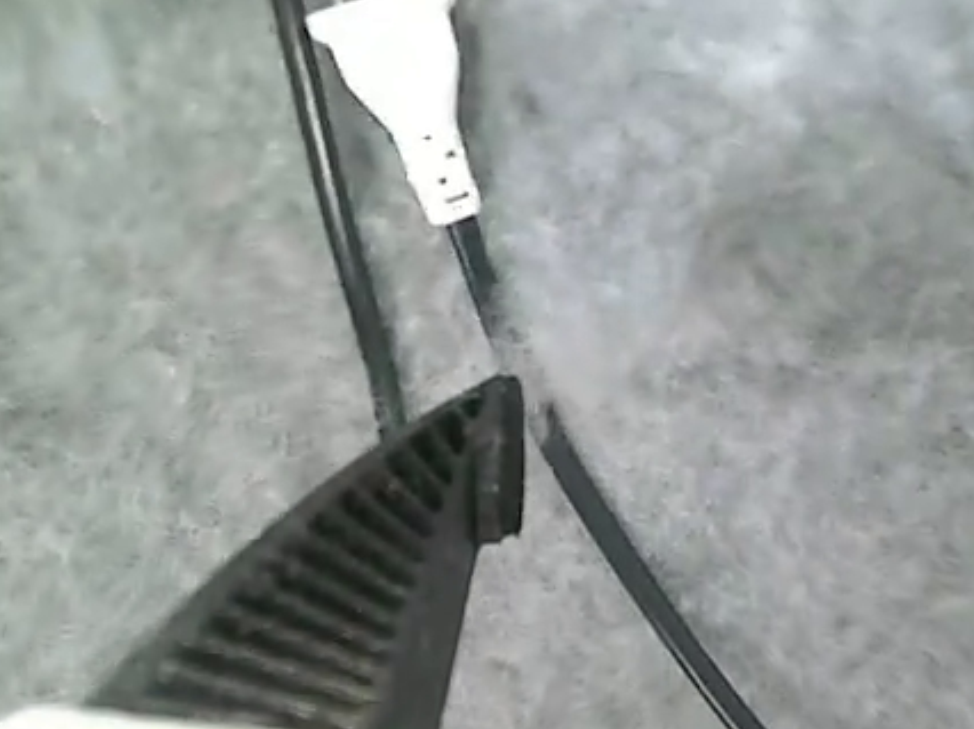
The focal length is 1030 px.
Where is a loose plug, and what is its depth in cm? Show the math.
Position in the image: (403, 51)
Opposite edges: (341, 73), (458, 58)
Apparent size = sqrt((458 - 341)^2 + (73 - 58)^2) = 118 px
Actual size ≈ 1.9 cm
Distance from the camera = focal length * actual size / apparent size = 1030 * 1.9 / 118 = 16.6 cm
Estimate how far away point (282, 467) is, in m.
0.183
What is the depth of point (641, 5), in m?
0.177
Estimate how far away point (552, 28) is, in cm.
17.6
